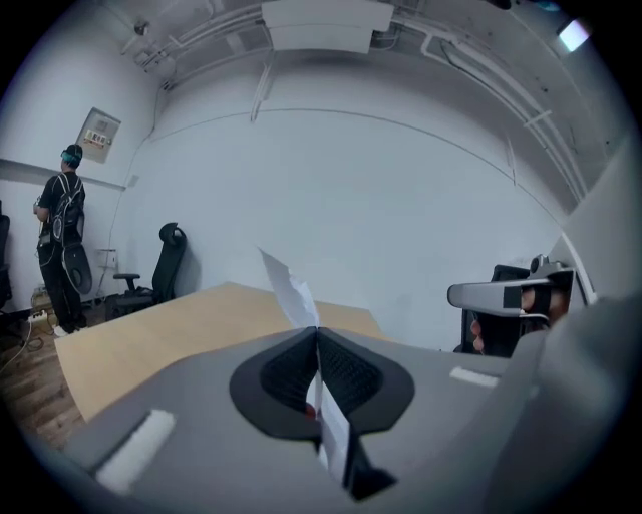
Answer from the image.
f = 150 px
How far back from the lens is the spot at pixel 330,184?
97.1 cm
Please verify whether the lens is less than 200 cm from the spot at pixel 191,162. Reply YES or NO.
YES
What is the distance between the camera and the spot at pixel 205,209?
105.3 cm
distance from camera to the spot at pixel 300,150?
96.9 cm
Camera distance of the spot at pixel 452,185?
89.4 cm
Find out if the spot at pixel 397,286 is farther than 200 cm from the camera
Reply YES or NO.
NO
